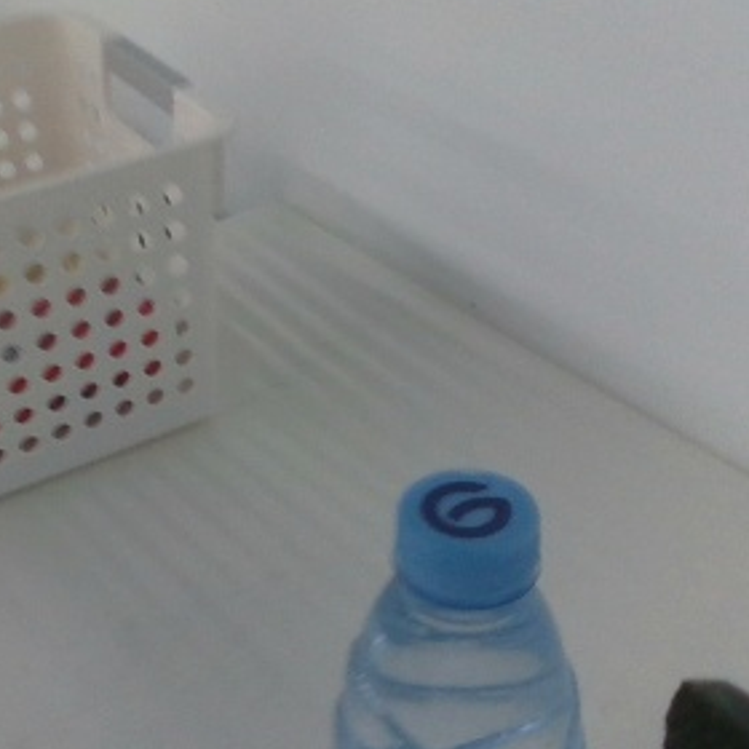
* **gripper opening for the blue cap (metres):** 0.031
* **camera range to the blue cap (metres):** 0.264
